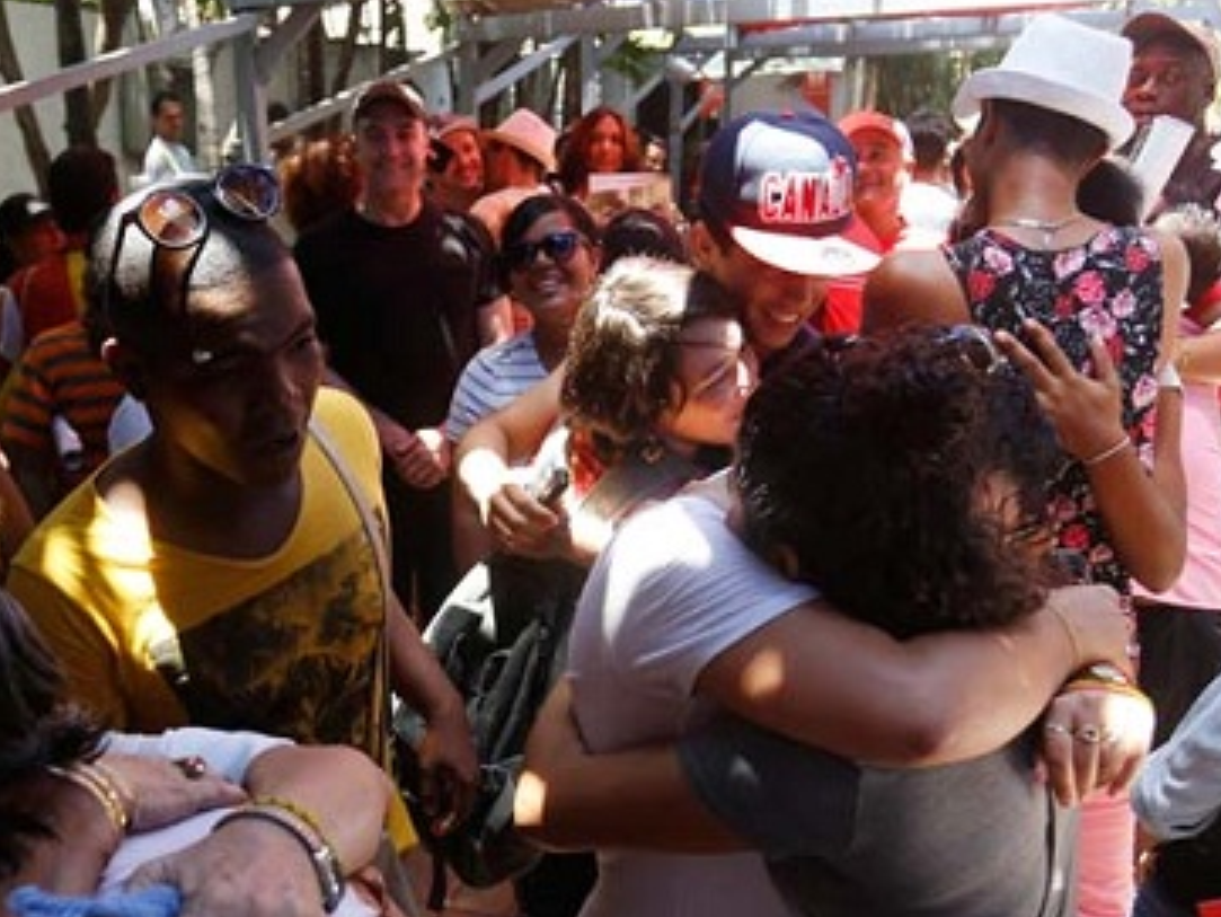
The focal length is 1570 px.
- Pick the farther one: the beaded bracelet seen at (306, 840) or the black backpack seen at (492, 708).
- The black backpack
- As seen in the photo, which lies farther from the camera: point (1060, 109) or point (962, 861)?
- Point (1060, 109)
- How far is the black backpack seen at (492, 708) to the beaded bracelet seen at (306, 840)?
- 908 mm
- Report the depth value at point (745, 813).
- 1068 mm
